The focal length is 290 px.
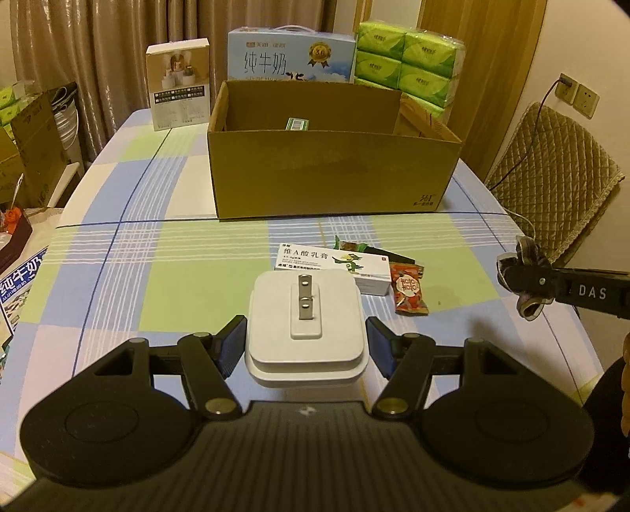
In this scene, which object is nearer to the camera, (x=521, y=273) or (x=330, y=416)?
(x=330, y=416)

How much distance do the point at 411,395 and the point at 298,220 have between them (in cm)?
34.3

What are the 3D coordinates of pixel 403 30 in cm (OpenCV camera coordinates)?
(22.5, -52.1, 52.4)

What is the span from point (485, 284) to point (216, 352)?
0.370 metres

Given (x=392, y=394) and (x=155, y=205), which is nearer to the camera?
(x=392, y=394)

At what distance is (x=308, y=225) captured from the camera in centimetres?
39.2

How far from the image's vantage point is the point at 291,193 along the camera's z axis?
14.39 inches

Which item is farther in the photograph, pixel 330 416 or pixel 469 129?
pixel 469 129

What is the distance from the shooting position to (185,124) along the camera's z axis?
0.561m

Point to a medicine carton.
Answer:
(334, 264)

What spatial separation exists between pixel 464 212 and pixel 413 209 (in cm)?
11.1

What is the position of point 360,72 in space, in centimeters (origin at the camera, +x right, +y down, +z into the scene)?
(13.8, -47.3, 66.7)

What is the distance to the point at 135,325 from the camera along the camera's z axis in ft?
0.855

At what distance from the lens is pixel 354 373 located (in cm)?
12.3

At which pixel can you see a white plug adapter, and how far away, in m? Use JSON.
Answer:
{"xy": [305, 315], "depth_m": 0.135}

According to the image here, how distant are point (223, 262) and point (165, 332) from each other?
0.352 ft

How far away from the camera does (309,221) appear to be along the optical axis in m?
0.399

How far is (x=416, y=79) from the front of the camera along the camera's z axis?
1.928 feet

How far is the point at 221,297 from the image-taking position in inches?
11.81
